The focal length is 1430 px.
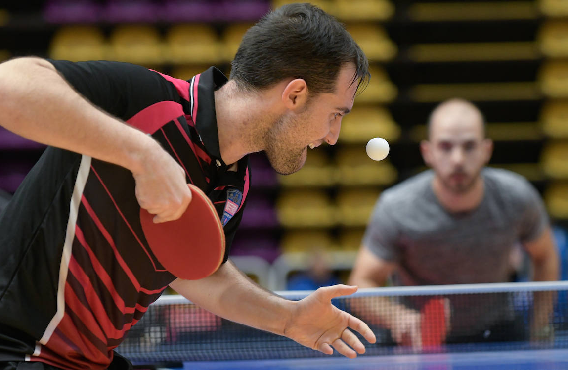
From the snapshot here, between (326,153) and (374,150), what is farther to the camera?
(326,153)

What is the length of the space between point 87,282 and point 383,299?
102 inches

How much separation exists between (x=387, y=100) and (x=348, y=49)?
14.2 m

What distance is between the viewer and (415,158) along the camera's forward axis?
1864 centimetres

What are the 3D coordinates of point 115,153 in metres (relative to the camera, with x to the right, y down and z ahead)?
(-0.39, -0.07, 3.29)

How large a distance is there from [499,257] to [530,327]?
6.91 ft

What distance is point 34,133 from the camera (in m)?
3.25

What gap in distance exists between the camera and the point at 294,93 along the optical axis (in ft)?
13.6

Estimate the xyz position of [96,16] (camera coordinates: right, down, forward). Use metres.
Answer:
(-2.39, -2.15, 18.23)

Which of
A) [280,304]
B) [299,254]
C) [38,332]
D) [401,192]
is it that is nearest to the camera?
[38,332]

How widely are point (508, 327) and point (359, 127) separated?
12.0 meters

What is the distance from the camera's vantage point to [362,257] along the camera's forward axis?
28.2ft

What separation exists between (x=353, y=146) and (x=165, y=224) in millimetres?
15152

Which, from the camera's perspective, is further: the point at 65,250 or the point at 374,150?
the point at 374,150

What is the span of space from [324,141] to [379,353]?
149 cm

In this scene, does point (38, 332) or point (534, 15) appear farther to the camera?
point (534, 15)

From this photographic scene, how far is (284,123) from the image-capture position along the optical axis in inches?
168

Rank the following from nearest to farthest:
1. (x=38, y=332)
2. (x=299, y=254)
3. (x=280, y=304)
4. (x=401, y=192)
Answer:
(x=38, y=332), (x=280, y=304), (x=401, y=192), (x=299, y=254)

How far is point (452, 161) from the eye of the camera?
321 inches

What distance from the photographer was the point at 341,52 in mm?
4168

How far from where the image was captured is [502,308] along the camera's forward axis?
6263mm

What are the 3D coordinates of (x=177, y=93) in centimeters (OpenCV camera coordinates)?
(-31, -26, 413)

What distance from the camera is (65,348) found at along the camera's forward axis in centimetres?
372
